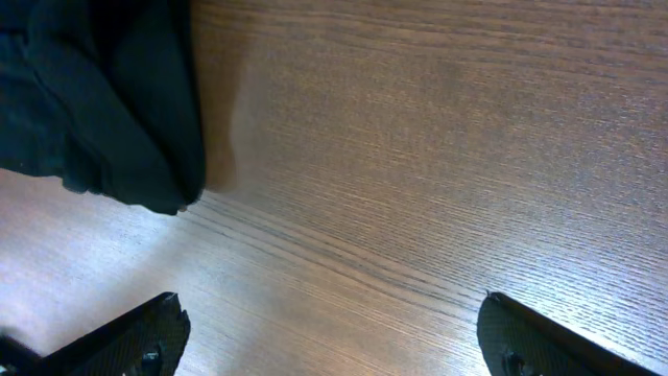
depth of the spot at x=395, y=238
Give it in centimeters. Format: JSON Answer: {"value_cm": 24.3}
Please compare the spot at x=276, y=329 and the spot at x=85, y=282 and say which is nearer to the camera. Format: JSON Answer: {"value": "spot at x=276, y=329"}
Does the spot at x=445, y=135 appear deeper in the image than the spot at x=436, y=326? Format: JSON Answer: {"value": false}
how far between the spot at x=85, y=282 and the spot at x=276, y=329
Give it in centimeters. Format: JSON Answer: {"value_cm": 26.5}
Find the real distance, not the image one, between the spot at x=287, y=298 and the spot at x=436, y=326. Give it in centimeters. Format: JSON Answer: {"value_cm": 12.4}
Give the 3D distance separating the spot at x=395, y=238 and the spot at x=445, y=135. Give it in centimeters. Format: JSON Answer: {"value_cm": 8.0}
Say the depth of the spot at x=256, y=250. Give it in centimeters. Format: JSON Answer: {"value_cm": 29.2}
